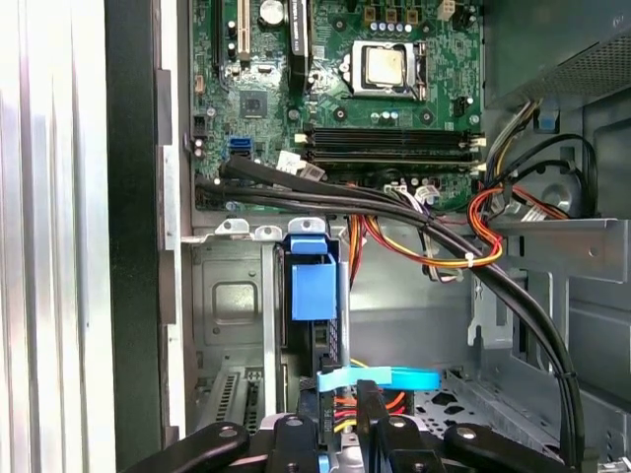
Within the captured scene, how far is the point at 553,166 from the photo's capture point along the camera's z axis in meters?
0.360

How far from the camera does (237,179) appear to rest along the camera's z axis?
0.293 metres

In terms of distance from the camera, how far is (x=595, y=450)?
19.2 cm

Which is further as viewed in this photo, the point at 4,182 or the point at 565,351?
the point at 4,182

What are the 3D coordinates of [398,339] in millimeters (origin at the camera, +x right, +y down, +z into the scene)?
(75, 89, 352)

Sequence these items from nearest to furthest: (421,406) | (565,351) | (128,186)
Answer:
(128,186)
(565,351)
(421,406)

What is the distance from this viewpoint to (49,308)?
319mm

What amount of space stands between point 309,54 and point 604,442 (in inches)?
12.08

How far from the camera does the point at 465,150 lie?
331 millimetres

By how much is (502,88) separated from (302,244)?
25.5 centimetres

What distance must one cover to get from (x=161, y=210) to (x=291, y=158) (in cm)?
11.0

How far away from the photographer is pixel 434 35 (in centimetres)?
33.4

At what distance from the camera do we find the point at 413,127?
1.092 feet

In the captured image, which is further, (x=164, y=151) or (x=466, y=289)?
(x=466, y=289)

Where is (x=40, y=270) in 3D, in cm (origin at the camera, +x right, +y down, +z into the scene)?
(-22.6, 2.4, 31.8)

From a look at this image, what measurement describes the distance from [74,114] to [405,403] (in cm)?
33.1

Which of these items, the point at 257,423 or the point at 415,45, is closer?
the point at 257,423

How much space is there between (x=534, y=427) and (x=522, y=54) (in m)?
0.274

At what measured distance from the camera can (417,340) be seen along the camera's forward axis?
355 millimetres

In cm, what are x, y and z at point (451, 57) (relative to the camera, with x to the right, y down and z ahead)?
(11.8, -16.0, 33.7)

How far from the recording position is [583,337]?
11.37 inches

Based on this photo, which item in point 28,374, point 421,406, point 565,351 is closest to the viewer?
point 565,351

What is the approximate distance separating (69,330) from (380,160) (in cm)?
28.9
